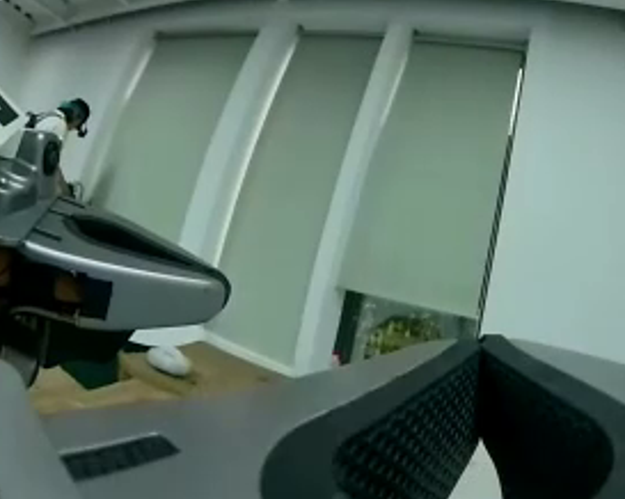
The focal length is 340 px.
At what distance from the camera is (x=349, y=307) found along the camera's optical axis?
76.56 inches

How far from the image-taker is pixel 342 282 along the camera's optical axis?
1.837 m

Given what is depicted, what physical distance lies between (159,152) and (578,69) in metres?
2.923

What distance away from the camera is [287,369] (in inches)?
72.89

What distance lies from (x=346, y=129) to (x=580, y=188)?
4.295 feet

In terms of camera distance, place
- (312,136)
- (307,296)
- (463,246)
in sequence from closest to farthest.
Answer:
(463,246) < (307,296) < (312,136)

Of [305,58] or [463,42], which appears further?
[305,58]

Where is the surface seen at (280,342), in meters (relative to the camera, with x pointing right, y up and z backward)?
(-0.178, -0.480, -1.963)

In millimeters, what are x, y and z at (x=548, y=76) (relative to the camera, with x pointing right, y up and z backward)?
(1120, 862, -1302)

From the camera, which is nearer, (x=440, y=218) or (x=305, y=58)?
(x=440, y=218)

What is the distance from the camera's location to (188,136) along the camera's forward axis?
262.2 centimetres

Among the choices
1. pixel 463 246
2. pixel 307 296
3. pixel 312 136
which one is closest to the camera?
pixel 463 246

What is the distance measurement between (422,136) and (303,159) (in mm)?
708

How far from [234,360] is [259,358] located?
299mm

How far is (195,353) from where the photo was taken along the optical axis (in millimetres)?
1674

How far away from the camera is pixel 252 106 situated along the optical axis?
2.258m

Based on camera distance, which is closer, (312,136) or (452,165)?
(452,165)

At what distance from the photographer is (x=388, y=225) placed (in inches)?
68.93

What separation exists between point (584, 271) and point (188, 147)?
102.58 inches

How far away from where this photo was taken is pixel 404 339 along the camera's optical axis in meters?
1.810

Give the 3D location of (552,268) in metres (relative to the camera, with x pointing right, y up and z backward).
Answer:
(0.988, -0.128, -1.248)

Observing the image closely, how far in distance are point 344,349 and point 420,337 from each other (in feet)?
1.383

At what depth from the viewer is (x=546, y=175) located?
4.225 ft
